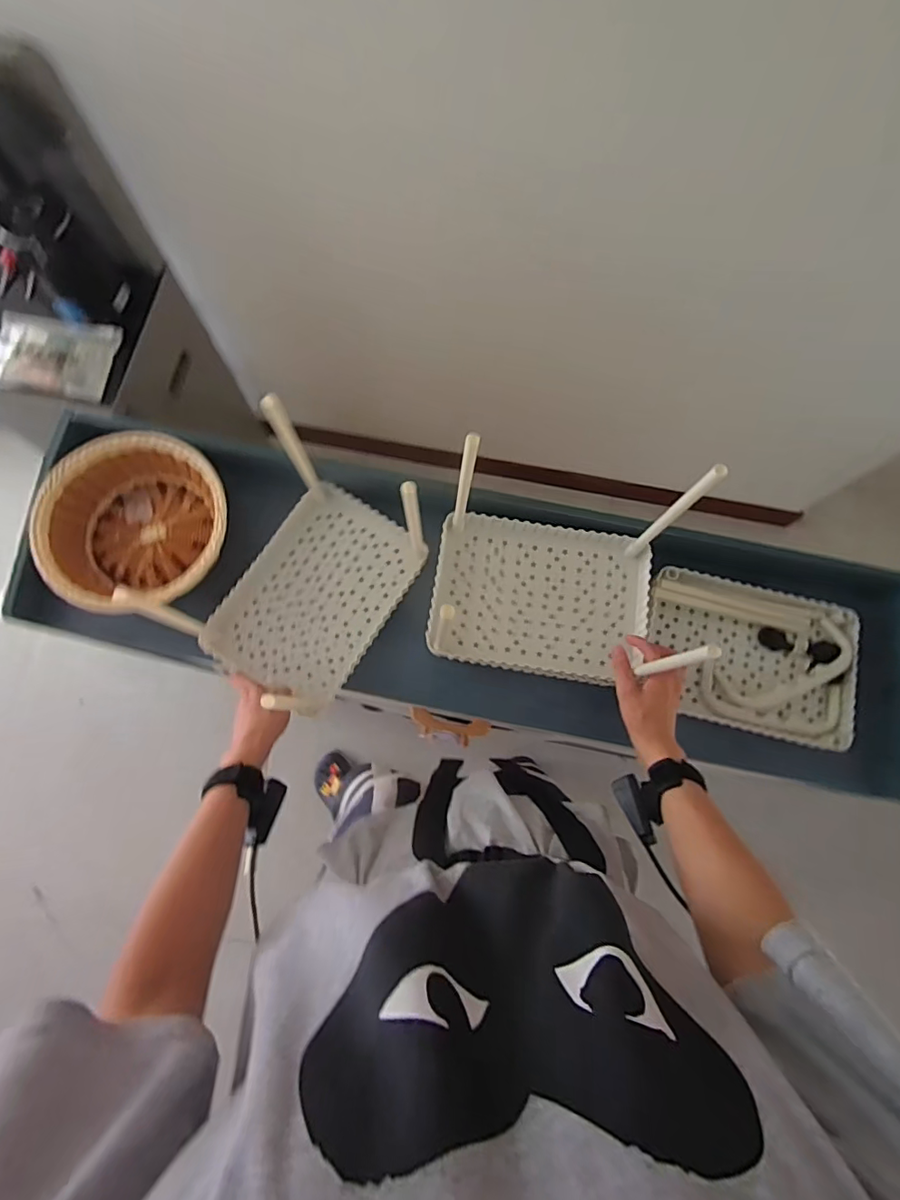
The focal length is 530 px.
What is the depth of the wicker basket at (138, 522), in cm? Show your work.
Edges: (27, 522), (227, 522)
True size ≈ 27.1 cm
Size in pixels = 227 − 27 = 200 px
Distance = focal length × true size ÷ size in pixels = 530 × 27.1 ÷ 200 = 71.8 cm
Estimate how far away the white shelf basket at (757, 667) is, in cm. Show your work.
Edges: (648, 631), (857, 682)
True size ≈ 30.2 cm
Size in pixels = √((857 − 648)² + (682 − 631)²) = 215 px
Distance = focal length × true size ÷ size in pixels = 530 × 30.2 ÷ 215 = 74.4 cm
